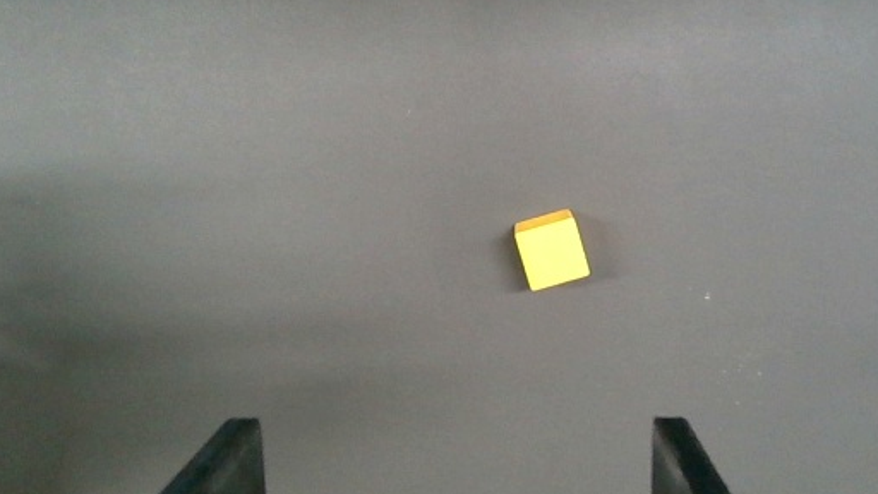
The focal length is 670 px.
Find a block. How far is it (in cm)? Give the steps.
Position in the image: (549, 251)
Edge pixels: (519, 259), (582, 241)
Size in the image = √((582 - 519)² + (259 - 241)²) = 66 px
Real size ≈ 5.3 cm
Distance = focal length × real size / size in the image = 670 × 5.3 / 66 = 53.8 cm
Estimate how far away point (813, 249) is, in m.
0.586
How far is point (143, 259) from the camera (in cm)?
60.2
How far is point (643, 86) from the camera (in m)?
0.571
